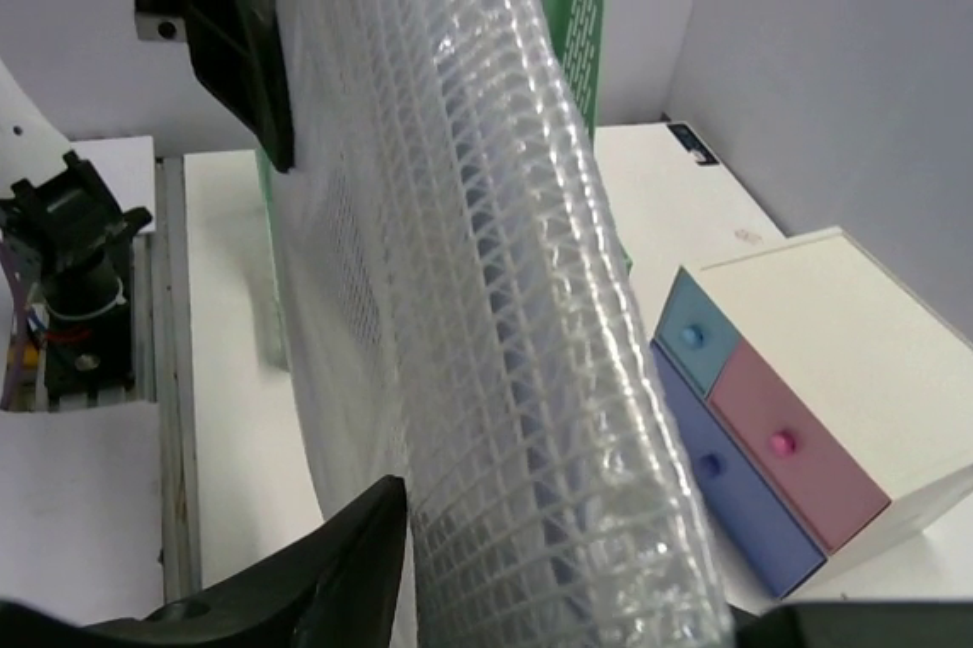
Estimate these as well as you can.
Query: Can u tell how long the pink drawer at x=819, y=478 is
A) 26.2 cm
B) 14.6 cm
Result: B
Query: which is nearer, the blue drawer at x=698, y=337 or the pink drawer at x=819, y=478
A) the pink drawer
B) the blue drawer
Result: A
